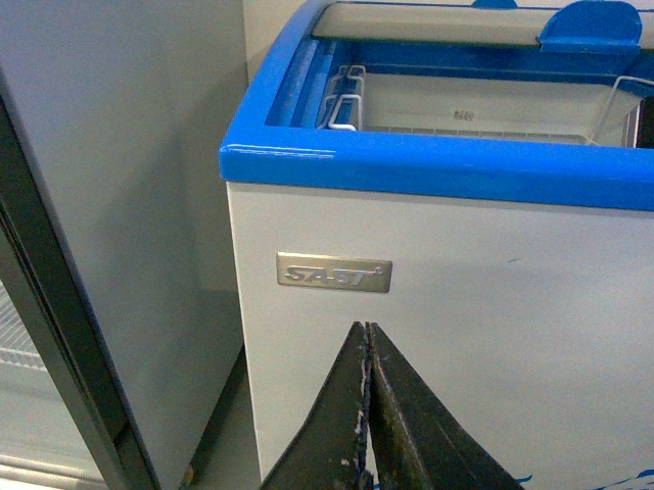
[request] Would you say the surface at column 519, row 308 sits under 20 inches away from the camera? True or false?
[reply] True
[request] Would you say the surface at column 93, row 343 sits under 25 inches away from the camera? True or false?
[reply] True
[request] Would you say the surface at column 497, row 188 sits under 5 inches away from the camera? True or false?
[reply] False
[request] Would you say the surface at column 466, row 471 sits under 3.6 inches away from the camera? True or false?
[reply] True
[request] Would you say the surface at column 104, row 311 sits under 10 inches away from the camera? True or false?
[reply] False
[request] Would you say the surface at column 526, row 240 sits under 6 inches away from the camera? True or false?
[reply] False
